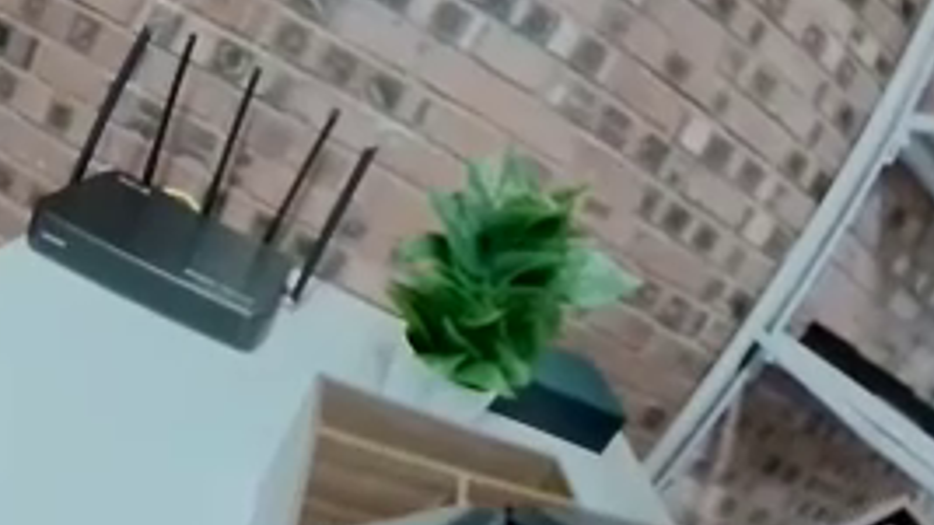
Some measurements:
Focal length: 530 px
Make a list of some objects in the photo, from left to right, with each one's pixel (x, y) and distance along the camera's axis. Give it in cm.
1. black wifi router: [173, 257]; 46.0 cm
2. green potted plant: [480, 295]; 43.1 cm
3. black box: [568, 397]; 64.0 cm

